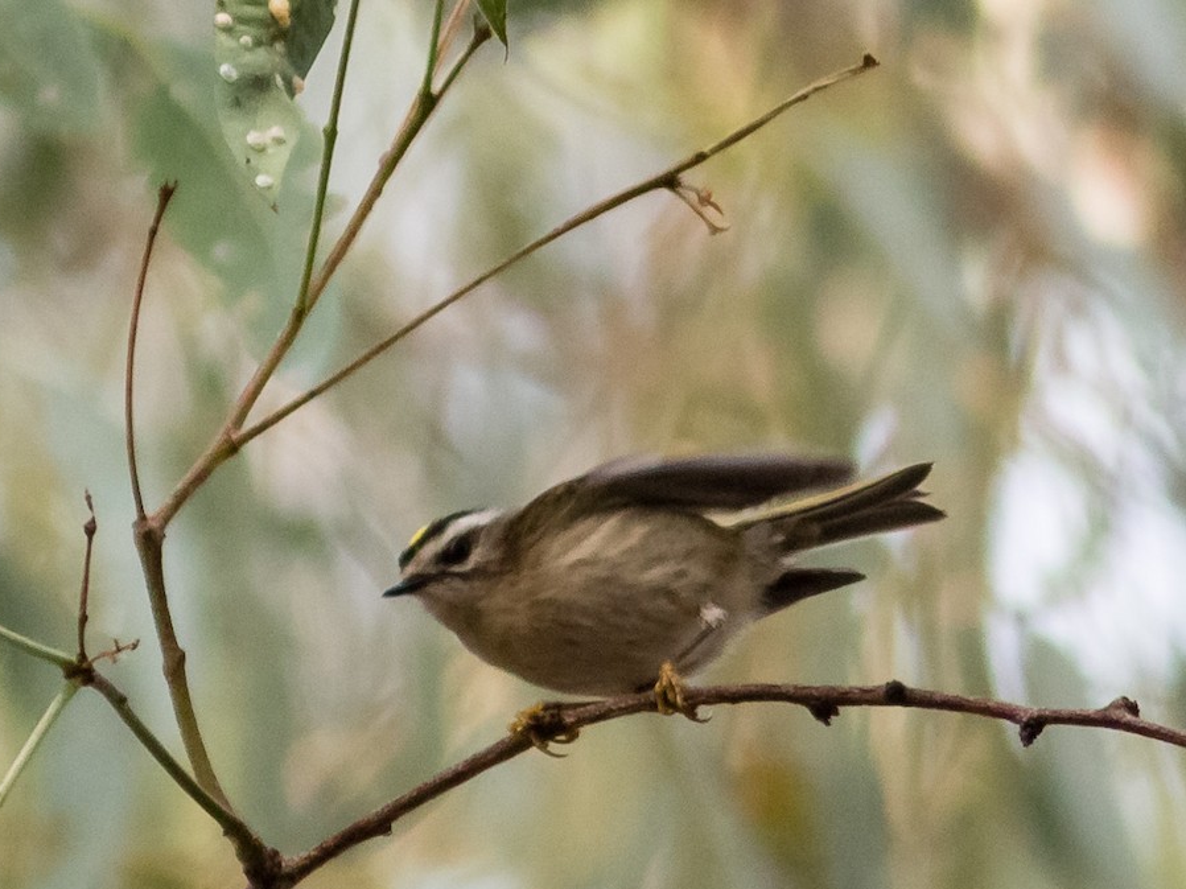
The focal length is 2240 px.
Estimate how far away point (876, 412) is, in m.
0.45
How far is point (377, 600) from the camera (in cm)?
45.1
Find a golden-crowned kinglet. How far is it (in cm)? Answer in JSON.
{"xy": [647, 564], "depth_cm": 39.6}
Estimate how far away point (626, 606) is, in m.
0.39
